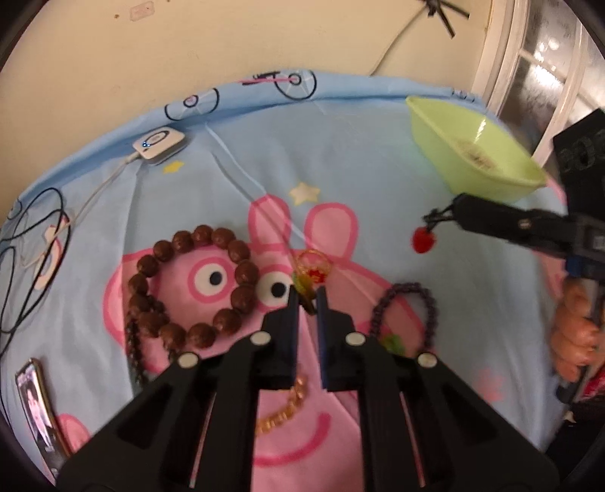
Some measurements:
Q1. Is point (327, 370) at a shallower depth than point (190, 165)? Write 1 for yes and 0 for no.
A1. 1

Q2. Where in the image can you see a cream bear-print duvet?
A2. I can't spot any cream bear-print duvet.

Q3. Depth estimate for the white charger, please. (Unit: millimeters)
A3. Maybe 234 millimetres.

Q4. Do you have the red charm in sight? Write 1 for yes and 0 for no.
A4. 1

